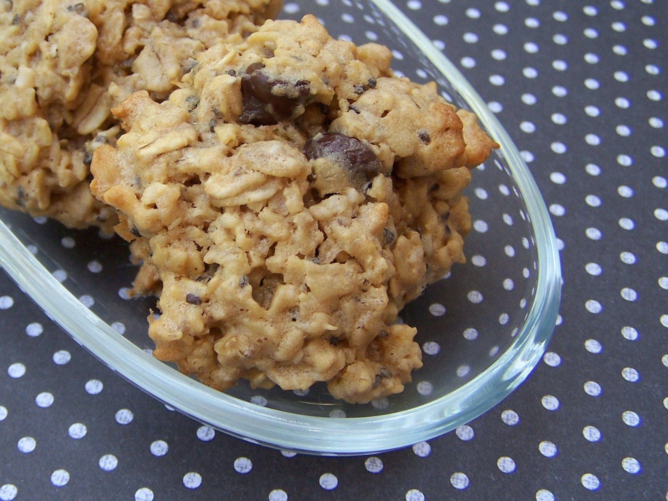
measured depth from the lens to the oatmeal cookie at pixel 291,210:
5.7 in
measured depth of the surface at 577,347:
7.3 in
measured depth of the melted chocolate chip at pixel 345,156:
5.8 in
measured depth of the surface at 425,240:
6.3 in
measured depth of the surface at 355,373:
5.9 in
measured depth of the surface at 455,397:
6.1 in
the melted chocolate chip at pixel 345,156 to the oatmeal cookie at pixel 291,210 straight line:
0.4 in
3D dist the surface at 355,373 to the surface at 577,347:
2.1 in
